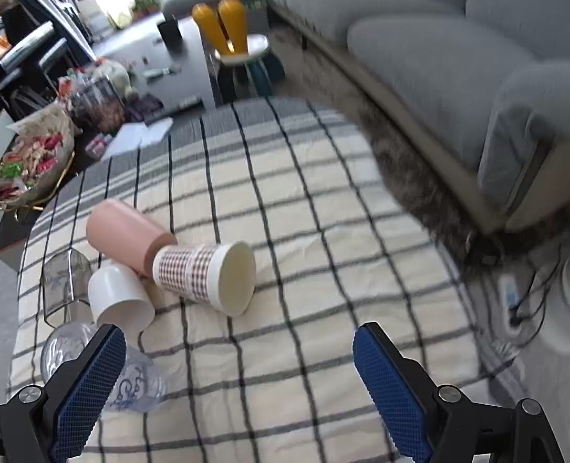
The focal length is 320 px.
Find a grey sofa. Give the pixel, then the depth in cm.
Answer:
[471, 36], 79.4 cm

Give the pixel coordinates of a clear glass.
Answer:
[62, 278]

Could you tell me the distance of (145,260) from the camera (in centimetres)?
32.4

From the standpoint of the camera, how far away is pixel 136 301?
0.968ft

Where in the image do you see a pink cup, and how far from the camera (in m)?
(126, 231), 0.336 m

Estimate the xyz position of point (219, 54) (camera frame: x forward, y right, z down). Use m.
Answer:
(1.245, -0.263, -0.778)

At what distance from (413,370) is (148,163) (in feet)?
1.678

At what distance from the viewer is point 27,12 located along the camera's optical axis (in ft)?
6.133

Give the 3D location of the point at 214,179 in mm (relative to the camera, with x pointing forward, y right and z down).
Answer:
(445, -98, -74)

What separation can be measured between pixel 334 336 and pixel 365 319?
35 millimetres

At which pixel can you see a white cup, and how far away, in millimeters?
(120, 294), 288 millimeters

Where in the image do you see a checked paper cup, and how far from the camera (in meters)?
[205, 274], 0.286 meters

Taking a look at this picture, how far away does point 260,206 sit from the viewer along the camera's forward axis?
40.3 centimetres

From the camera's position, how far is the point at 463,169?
2.236 ft

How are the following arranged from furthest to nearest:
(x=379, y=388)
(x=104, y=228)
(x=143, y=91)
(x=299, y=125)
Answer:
(x=143, y=91), (x=299, y=125), (x=104, y=228), (x=379, y=388)

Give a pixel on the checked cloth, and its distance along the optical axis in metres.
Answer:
(313, 324), 0.307 metres

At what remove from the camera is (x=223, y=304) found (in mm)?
288

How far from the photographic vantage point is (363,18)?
992mm

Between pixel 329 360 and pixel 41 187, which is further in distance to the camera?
pixel 41 187

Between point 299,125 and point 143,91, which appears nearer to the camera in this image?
point 299,125

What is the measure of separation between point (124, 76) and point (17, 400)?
1.070 metres

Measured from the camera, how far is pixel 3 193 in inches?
22.05

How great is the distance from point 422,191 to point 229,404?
920mm
